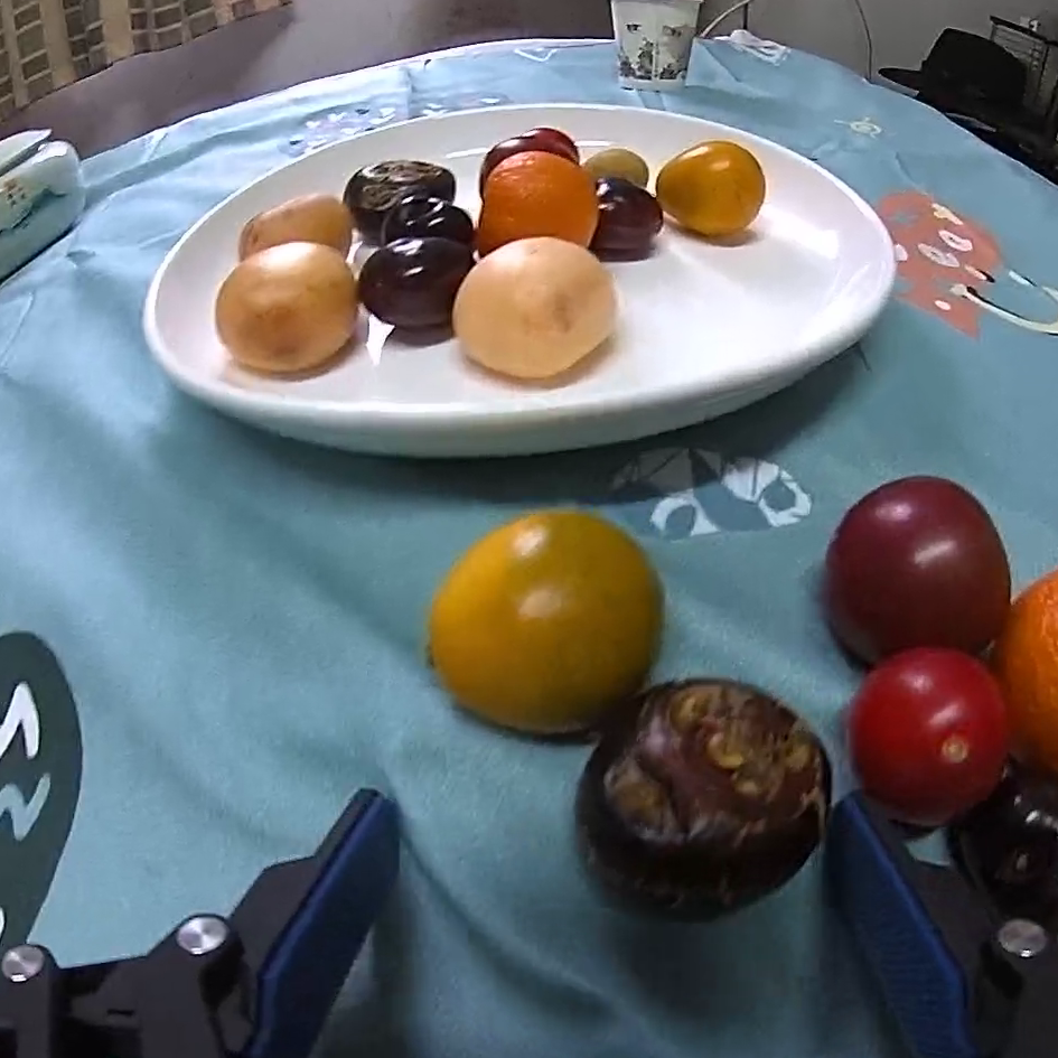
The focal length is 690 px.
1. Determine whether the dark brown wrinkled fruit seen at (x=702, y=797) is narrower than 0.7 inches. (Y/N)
N
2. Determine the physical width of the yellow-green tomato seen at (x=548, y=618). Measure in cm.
I'd say 4.2 centimeters.
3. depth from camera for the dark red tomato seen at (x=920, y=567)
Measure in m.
Around 0.116 meters.
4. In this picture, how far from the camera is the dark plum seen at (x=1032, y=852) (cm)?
Maybe 9.6 centimeters.
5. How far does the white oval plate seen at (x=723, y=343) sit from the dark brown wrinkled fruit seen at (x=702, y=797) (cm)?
They're about 14.5 centimeters apart.
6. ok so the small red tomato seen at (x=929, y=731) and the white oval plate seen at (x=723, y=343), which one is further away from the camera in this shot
The white oval plate is the farther one.
